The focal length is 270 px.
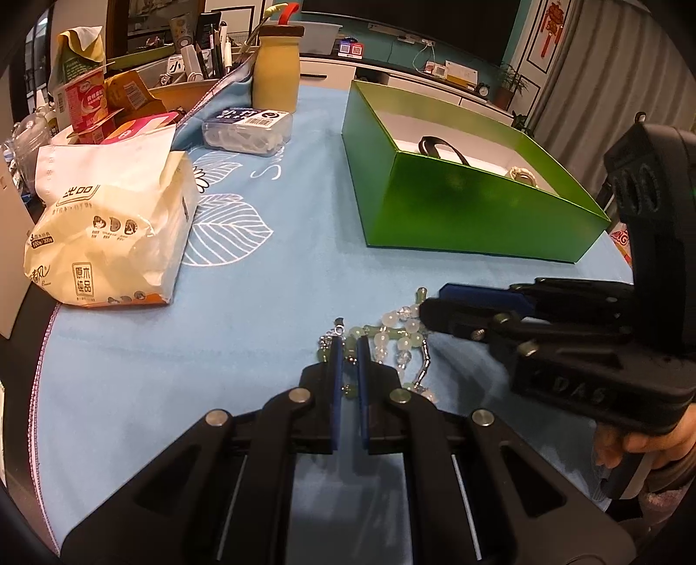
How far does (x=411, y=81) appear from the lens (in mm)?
1478

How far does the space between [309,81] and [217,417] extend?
187.4cm

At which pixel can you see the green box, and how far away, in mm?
[470,213], 166 mm

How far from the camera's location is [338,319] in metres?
0.14

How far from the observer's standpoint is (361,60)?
136.5cm

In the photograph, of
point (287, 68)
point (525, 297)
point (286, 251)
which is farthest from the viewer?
point (287, 68)

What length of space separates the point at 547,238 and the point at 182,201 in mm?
293

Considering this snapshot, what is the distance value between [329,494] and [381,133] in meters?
0.20

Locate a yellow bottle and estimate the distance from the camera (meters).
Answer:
[276, 74], 0.275 meters

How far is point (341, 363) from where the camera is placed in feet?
0.33

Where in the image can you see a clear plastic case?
(248,131)

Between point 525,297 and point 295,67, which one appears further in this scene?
point 295,67

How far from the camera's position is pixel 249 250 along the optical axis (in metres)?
0.16

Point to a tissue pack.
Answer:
(118, 235)

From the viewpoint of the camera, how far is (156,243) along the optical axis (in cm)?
11.2

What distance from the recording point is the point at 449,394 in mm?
128

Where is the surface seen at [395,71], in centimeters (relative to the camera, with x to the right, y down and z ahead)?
(32.1, -139.0, 141.5)

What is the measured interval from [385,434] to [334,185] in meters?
0.20

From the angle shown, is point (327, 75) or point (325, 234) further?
point (327, 75)

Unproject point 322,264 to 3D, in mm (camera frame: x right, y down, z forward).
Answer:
(-16, -7, 167)

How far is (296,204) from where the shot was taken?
0.20 m
